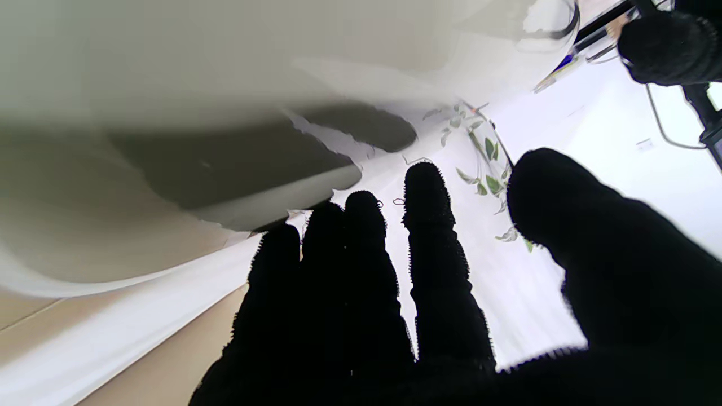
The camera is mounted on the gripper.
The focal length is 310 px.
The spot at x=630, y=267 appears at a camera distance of 2.2 inches.
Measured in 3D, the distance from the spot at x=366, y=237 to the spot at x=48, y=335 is 12.0 inches.
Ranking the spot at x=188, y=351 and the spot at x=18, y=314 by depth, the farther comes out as the spot at x=188, y=351.
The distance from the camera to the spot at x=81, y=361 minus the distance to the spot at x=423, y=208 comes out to 5.6 inches.
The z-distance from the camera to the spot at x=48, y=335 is 9.7 inches.
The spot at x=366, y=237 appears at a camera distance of 4.5 inches.
